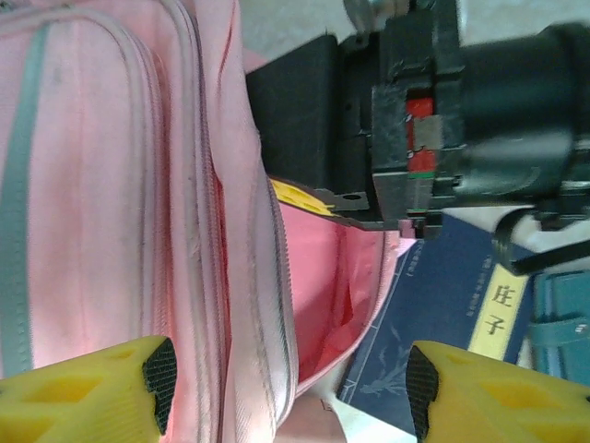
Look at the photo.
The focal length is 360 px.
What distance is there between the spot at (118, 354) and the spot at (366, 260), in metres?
0.199
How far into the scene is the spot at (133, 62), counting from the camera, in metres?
0.144
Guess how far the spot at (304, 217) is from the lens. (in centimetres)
27.7
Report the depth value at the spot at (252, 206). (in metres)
0.117
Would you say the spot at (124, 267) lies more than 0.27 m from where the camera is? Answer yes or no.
No.
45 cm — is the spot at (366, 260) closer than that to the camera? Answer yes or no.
Yes.
